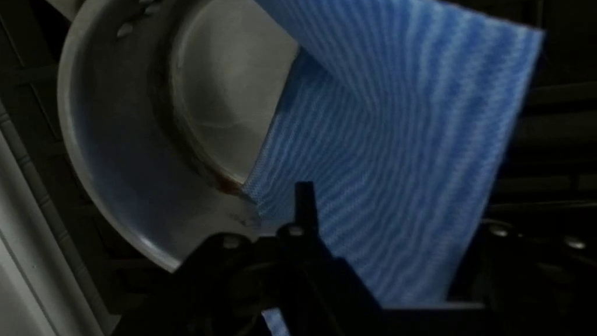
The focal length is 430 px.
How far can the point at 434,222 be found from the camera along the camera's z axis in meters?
0.150

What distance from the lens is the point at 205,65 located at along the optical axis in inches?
9.32

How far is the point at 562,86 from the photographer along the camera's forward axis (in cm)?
20.8

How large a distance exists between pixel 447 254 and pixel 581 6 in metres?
0.148

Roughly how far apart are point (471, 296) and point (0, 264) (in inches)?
16.25

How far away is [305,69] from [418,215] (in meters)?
0.097

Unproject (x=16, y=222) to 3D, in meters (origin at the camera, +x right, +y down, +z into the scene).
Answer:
(-0.251, 0.048, 0.379)

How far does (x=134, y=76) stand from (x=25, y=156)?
244mm

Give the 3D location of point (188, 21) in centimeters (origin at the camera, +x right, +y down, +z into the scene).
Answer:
(-5.8, -7.7, 22.4)

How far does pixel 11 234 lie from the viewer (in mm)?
377

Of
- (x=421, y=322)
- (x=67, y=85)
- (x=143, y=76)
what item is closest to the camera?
(x=421, y=322)

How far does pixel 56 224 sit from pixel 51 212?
0.52 inches

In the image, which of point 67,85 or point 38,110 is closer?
point 67,85

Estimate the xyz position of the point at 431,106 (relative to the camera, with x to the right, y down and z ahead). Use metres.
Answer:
(0.041, -0.019, 0.133)

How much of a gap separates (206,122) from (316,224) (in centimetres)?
14.2

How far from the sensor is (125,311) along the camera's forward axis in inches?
14.23

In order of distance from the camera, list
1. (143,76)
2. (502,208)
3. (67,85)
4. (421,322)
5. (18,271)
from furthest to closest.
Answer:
(18,271)
(502,208)
(143,76)
(67,85)
(421,322)

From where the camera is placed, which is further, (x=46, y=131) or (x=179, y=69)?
(x=46, y=131)

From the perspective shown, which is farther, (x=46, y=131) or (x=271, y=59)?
(x=46, y=131)

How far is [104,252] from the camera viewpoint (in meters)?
0.332

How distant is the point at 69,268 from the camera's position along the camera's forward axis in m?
0.439

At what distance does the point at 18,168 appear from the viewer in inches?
15.20

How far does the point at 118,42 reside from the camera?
7.69 inches
